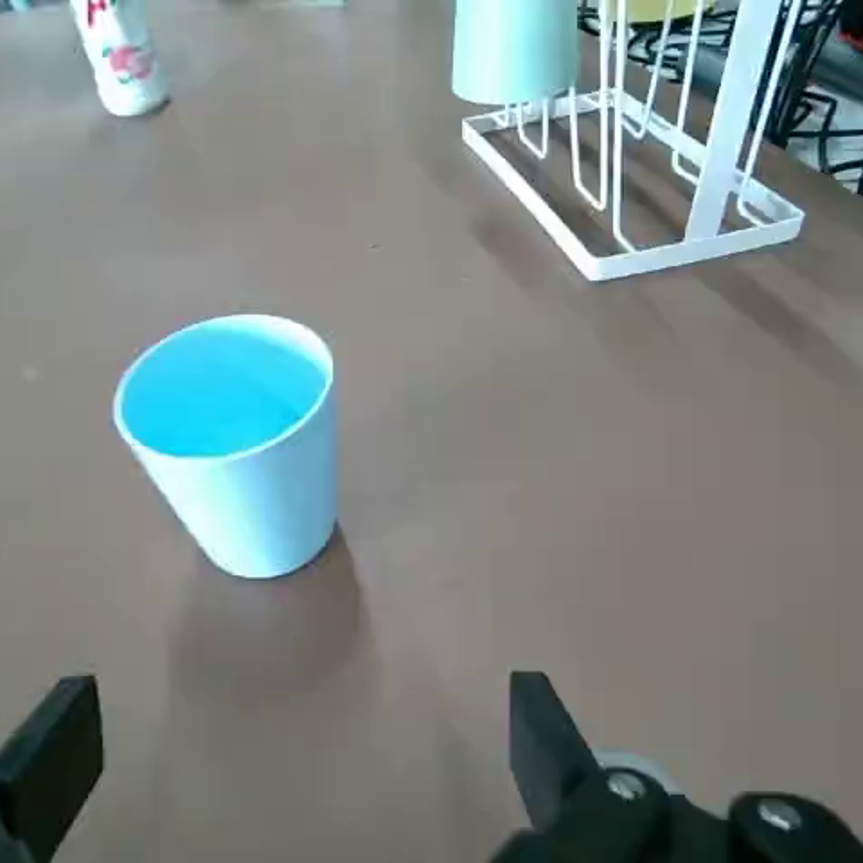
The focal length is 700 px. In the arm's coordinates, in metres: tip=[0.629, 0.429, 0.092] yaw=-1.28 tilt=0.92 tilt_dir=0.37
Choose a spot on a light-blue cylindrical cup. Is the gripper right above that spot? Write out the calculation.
Light-blue cylindrical cup: pixel (225, 409)
Going straight down, the gripper lands at: (354, 809)
Gap right in the image ≈ -0.046 m
Gap up in the image ≈ 0.137 m
Image right, in the arm's axes = (cos(yaw), sin(yaw)) = (cos(-1.28), sin(-1.28)) = (0.287, -0.958)
Image up, in the arm's axes = (-sin(yaw), cos(yaw)) = (0.958, 0.287)
Move = gap right × image right + gap up × image up = -0.046 × (0.287, -0.958) + 0.137 × (0.958, 0.287) = (0.118, 0.083) m
Goal = tip + move = (0.629, 0.429) + (0.118, 0.083) = (0.747, 0.512) m
Length of the move = √(0.118² + 0.083²) = 0.144 m
Lined up (within 0.02 m)? 0.144 ≥ 0.02, so no
